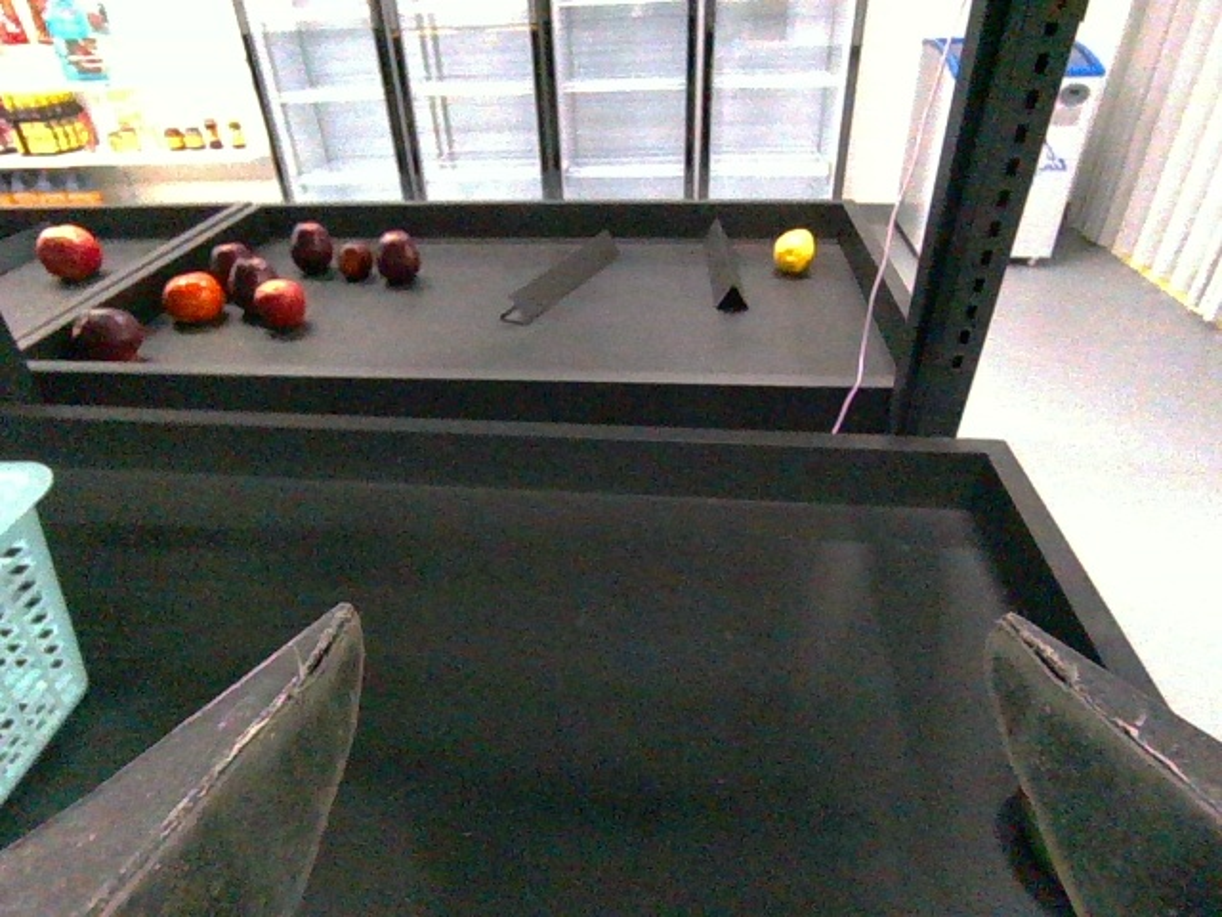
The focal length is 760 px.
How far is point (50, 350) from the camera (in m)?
1.027
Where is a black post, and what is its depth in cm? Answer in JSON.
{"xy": [1020, 39], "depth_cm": 55.4}
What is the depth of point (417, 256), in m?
1.308
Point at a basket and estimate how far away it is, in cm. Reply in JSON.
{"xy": [44, 679], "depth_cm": 50.9}
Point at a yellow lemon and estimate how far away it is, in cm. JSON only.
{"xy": [795, 247], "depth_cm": 127.8}
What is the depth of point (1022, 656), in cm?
9.3
